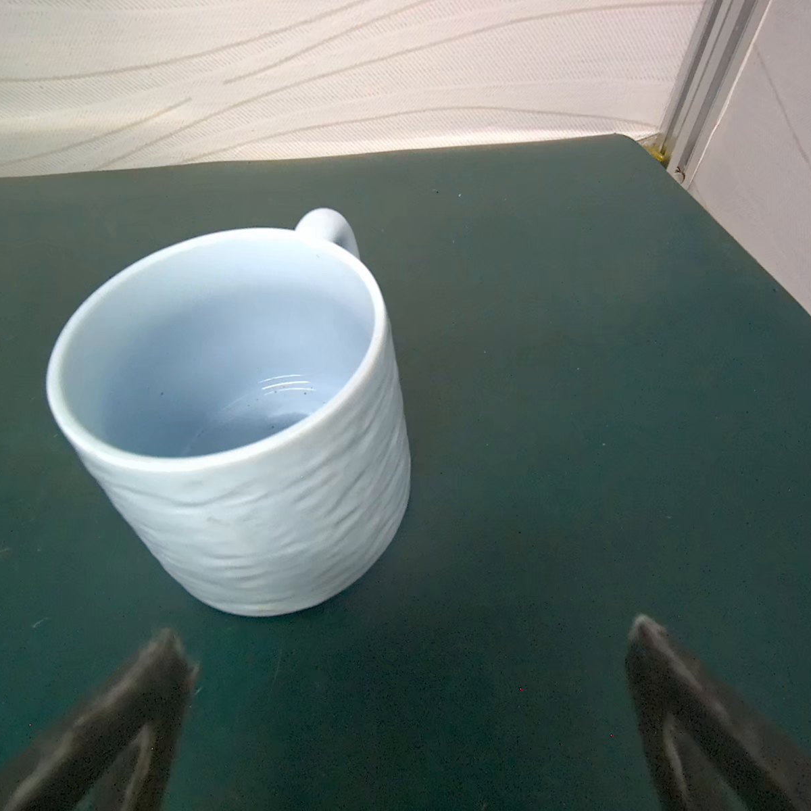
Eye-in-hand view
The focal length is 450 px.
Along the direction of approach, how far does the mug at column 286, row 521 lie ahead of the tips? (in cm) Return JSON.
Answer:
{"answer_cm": 4.1}
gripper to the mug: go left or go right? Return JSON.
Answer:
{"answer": "left"}
